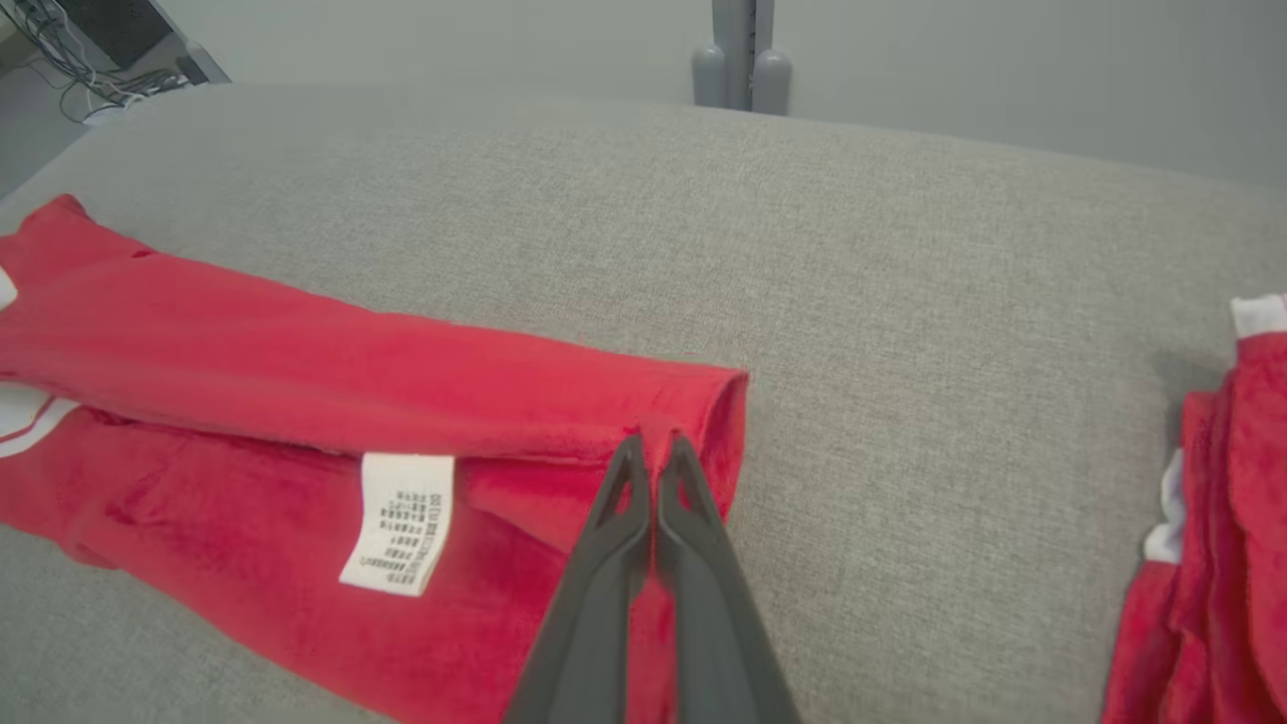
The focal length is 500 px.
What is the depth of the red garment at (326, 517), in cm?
16.5
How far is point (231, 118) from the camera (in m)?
0.38
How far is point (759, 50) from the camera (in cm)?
51.7
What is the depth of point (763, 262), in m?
0.21
